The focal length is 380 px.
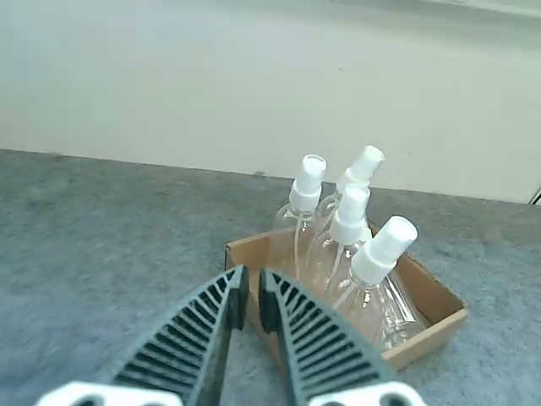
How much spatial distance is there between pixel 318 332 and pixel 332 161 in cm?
42.1

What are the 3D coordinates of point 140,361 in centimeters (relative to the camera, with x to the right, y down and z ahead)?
(-2.9, 3.3, 7.9)

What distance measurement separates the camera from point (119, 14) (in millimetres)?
402

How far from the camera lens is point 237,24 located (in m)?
0.406

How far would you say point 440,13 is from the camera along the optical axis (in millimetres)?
392

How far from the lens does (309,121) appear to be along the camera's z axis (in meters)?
0.467

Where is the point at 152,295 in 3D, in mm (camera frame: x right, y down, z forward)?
(-111, 80, 333)

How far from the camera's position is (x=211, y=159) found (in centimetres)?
49.9

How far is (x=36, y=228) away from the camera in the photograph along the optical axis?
38.3cm

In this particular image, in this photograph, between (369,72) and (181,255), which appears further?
(369,72)

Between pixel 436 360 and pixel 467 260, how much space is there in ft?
0.494

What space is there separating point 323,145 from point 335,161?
2.9cm

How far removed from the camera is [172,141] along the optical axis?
0.486m

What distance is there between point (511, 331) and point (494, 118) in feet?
0.825

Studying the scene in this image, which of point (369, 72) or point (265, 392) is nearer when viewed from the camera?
point (265, 392)

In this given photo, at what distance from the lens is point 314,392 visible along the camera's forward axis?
0.075m

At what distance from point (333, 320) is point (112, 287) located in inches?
11.51

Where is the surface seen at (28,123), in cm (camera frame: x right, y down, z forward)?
(-31.2, -9.9, 47.4)

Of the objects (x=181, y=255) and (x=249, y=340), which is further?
(x=181, y=255)

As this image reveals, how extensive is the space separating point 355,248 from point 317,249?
0.135 ft

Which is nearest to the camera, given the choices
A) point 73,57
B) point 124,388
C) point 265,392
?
point 124,388

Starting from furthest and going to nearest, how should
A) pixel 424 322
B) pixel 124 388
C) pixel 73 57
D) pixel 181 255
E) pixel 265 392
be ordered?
pixel 73 57 > pixel 181 255 > pixel 424 322 > pixel 265 392 > pixel 124 388

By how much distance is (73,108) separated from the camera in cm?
46.2
